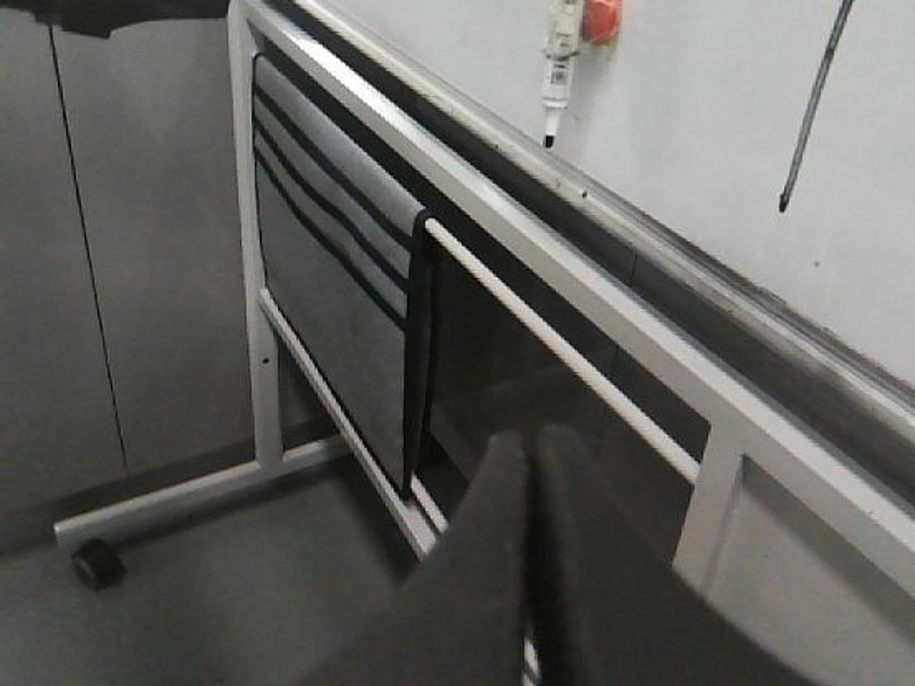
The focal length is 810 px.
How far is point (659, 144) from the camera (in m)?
0.36
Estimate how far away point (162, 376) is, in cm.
100.9
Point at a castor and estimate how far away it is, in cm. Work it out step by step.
Position in the image: (93, 564)
Endpoints: (86, 542), (107, 585)
Apparent size = √((107 − 86)² + (585 − 542)²) = 48 px
Actual size ≈ 6.4 cm
Distance = focal length × actual size / apparent size = 810 × 6.4 / 48 = 108.0 cm
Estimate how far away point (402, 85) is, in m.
0.57
